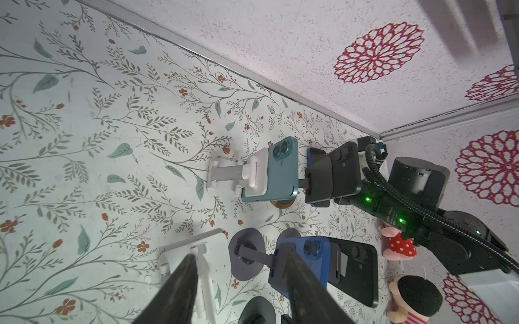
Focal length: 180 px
fingertips to the teal phone at [282, 166] along approach axis: 13.7 cm.
jaw alignment to the dark phone at [357, 284]: Right 16.0 cm; down 16.9 cm.
gap fingertips the small white stand at [242, 173]: 18.4 cm.
the teal phone at [282, 166] horizontal offset from tool tip: Right 4.9 cm.
TCP to the dark phone at [357, 284] along tool axis: 8.9 cm.
